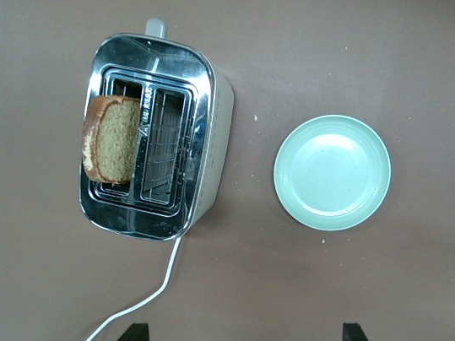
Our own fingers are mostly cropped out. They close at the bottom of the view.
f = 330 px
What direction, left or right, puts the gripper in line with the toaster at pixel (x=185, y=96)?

Left.

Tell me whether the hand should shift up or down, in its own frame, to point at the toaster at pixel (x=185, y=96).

Up.

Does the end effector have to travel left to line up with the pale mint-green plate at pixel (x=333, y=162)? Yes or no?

No.

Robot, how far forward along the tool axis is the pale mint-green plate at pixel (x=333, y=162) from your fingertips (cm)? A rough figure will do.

42 cm.

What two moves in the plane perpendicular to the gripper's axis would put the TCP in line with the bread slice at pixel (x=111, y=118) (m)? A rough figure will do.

0.17 m to the left and 0.14 m up.

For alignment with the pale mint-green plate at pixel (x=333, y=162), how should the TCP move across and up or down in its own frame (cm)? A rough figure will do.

12 cm to the right and 10 cm up.

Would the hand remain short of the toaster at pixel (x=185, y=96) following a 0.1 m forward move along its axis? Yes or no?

Yes.

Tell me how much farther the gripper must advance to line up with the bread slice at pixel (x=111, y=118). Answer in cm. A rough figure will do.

22 cm.

